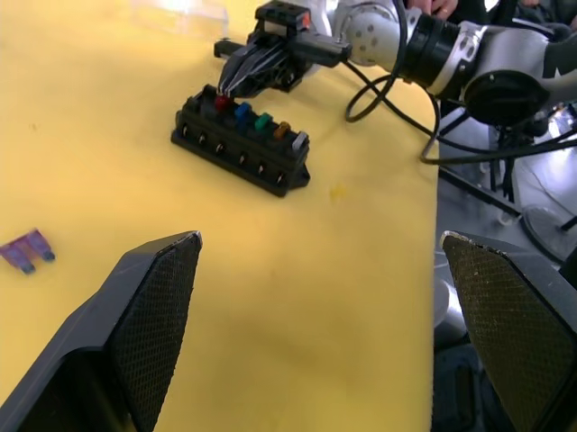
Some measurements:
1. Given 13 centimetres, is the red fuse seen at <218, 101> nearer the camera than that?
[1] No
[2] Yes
1
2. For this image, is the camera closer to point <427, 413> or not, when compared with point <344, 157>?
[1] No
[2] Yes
2
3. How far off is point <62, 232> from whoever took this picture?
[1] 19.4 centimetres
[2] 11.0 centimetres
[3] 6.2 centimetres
1
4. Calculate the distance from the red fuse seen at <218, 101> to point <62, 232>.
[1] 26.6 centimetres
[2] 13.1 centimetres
2
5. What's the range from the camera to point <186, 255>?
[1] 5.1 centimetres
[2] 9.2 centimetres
2
